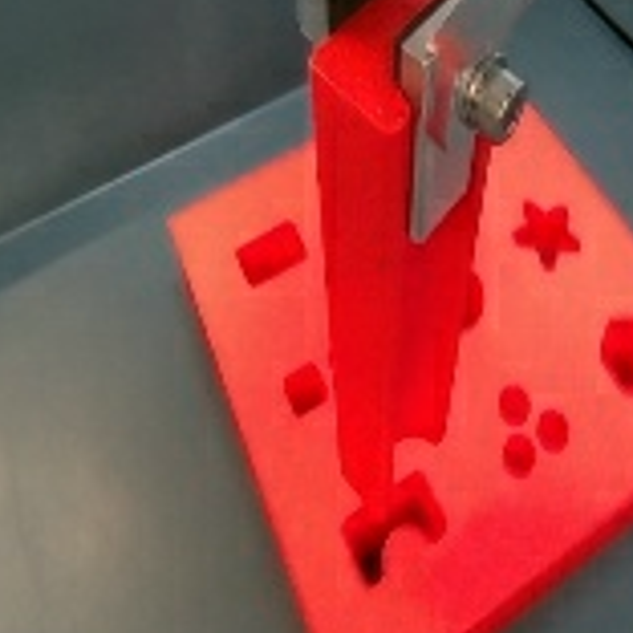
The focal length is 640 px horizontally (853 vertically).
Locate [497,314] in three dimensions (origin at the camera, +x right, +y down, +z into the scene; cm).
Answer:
(9.4, -0.1, 32.3)

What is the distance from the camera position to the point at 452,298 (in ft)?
0.59

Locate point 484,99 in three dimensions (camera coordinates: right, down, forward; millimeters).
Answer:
(31, -30, 114)

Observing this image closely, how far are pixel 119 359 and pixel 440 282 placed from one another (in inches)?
10.48

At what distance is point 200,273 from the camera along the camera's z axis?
349mm

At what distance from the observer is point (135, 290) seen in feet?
1.35

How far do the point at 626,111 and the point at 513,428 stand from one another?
260mm

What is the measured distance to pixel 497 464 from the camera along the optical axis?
0.944ft

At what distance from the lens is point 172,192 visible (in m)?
0.45

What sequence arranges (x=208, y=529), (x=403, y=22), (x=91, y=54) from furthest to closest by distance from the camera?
1. (x=91, y=54)
2. (x=208, y=529)
3. (x=403, y=22)

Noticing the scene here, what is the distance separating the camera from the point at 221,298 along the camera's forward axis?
0.34m

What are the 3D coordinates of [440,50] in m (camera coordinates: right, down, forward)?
(0.023, -0.037, 0.115)

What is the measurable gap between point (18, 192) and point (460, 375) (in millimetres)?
308

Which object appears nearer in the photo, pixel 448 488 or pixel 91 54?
pixel 448 488

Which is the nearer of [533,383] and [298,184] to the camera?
[533,383]

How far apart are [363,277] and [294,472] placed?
0.15 meters

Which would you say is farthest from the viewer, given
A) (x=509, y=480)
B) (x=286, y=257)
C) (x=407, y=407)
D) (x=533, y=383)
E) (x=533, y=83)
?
(x=533, y=83)

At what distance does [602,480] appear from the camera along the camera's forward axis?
0.28 m

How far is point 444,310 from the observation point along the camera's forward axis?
0.18 meters

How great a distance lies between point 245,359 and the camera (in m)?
0.32

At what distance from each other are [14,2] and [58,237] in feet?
0.38

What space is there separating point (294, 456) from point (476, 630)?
0.10m

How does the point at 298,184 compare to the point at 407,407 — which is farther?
the point at 298,184
